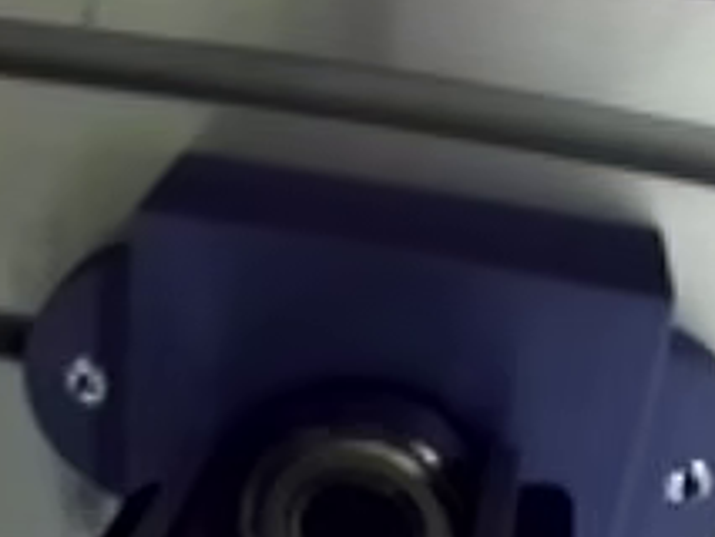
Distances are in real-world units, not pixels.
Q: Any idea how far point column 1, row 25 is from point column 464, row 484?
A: Roughly 103 millimetres.
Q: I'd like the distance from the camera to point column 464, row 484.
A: Roughly 177 millimetres.
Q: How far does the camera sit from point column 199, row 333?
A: Roughly 182 millimetres.
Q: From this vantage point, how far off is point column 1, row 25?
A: Roughly 200 millimetres.
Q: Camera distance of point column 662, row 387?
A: Roughly 192 millimetres.
